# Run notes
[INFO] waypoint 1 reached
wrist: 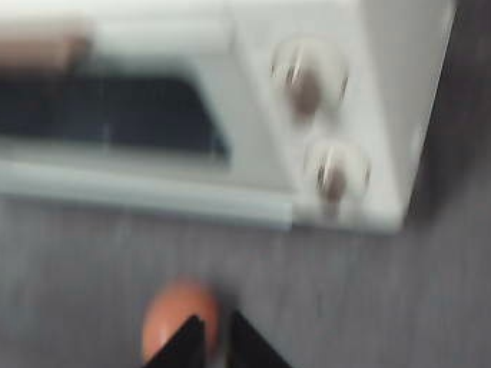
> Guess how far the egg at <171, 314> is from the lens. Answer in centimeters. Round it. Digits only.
39
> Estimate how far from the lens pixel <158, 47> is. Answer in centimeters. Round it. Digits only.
33
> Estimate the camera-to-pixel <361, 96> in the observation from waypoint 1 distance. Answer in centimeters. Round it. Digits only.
31
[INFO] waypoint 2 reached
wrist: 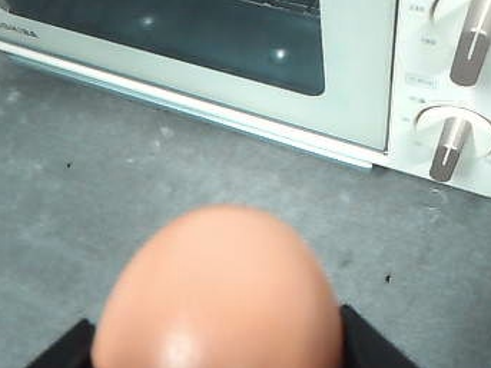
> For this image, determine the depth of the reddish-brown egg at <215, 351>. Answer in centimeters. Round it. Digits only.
9
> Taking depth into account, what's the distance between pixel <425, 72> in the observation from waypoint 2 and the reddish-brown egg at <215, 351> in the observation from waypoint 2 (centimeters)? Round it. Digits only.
22
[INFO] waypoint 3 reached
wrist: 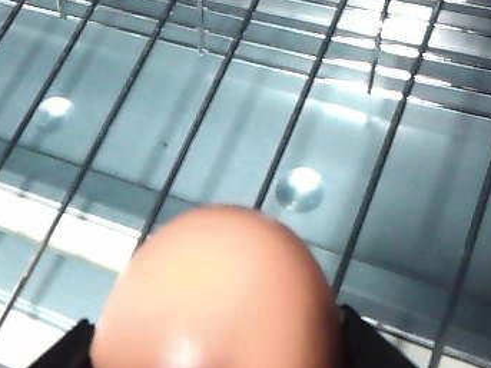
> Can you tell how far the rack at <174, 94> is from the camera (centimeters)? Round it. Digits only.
25
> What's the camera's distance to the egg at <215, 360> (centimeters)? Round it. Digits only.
9
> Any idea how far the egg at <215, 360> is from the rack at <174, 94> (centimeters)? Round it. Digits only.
17
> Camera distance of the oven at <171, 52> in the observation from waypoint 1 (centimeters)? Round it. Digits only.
33
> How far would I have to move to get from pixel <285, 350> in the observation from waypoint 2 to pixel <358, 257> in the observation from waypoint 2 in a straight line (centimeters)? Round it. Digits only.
28
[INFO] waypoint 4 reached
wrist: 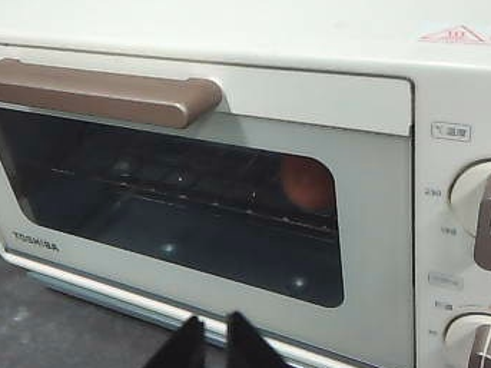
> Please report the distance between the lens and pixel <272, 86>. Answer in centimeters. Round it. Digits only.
26
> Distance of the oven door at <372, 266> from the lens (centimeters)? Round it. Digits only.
29
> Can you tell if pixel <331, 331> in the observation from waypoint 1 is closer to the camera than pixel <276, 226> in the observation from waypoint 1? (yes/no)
yes
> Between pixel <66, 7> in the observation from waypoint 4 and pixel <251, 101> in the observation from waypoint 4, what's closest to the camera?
pixel <251, 101> in the observation from waypoint 4
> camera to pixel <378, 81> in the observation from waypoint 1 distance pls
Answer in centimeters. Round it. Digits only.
30
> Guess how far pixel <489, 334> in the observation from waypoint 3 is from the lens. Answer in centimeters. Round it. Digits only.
18
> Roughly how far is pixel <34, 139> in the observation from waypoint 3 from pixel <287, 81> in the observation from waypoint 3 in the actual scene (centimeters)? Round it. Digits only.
10
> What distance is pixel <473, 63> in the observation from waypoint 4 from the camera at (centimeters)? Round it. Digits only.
22
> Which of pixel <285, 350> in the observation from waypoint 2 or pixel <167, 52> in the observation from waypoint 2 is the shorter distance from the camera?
pixel <285, 350> in the observation from waypoint 2
